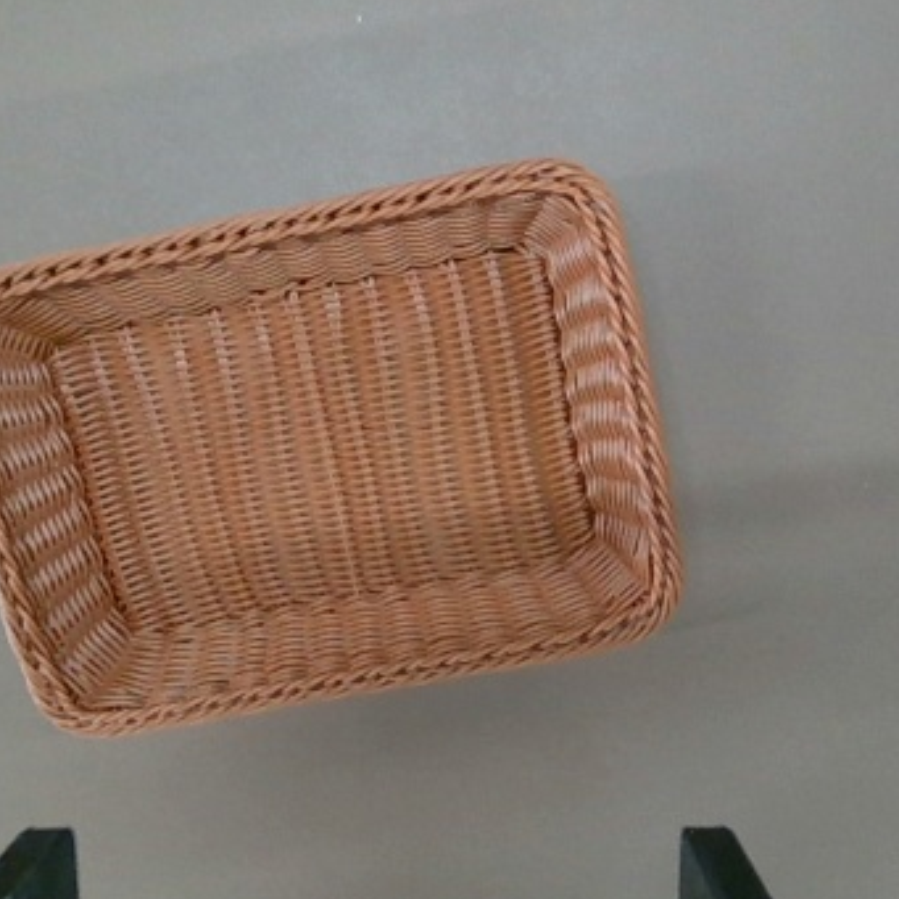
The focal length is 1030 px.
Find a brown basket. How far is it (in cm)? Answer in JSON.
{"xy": [322, 446], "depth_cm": 55.8}
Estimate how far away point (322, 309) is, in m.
0.544
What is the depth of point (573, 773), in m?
0.591
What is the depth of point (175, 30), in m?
0.528
